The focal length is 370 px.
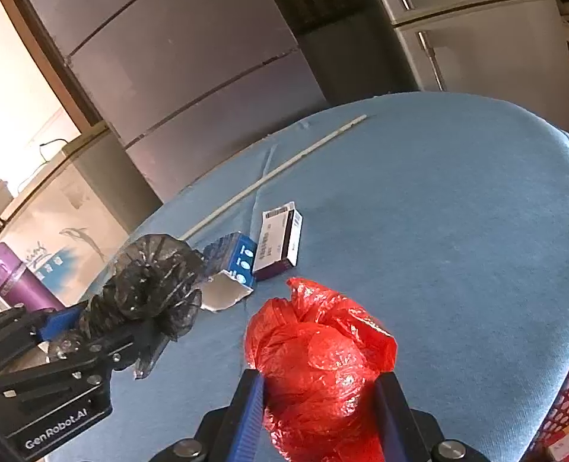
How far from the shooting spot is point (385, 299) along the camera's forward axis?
283 mm

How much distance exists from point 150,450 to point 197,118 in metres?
0.828

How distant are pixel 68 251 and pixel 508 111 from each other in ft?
4.726

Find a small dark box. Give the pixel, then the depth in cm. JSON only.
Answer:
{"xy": [279, 238], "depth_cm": 41.0}

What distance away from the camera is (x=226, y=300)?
379 mm

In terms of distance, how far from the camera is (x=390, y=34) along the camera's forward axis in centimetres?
88.7

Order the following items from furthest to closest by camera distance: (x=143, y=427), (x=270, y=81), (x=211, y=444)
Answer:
(x=270, y=81) → (x=143, y=427) → (x=211, y=444)

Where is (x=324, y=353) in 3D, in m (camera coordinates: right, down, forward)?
(0.013, 0.040, 0.114)

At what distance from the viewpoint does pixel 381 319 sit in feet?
0.882

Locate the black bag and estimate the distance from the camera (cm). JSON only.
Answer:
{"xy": [157, 280], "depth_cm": 19.9}

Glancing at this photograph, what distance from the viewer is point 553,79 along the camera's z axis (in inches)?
30.63

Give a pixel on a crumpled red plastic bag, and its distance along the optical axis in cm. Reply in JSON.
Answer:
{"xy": [321, 381], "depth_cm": 10.7}

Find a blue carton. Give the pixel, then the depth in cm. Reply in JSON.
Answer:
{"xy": [234, 259], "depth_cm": 38.9}

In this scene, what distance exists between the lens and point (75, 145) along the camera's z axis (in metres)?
1.089

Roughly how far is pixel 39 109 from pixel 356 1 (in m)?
1.614

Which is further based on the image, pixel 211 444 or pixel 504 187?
pixel 504 187

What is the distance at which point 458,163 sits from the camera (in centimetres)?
39.2

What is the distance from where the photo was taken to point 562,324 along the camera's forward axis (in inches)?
7.15

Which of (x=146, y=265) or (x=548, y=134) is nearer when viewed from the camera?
(x=146, y=265)

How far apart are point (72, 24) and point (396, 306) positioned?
1.059m

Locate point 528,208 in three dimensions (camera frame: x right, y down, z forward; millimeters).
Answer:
(220, -28, 279)
